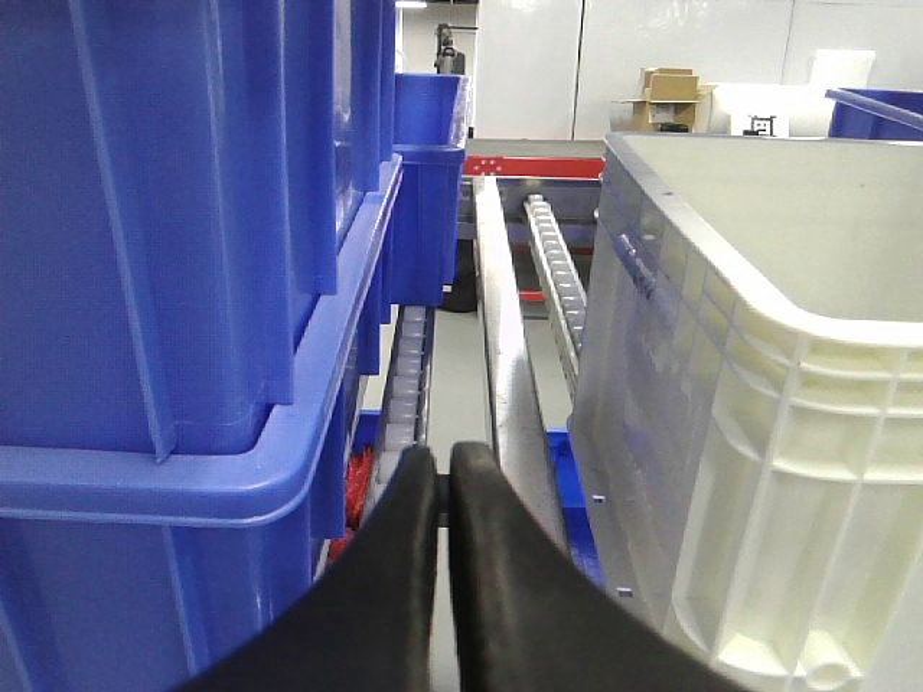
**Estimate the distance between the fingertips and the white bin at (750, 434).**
6.3 inches

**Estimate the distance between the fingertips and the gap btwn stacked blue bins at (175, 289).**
5.0 inches

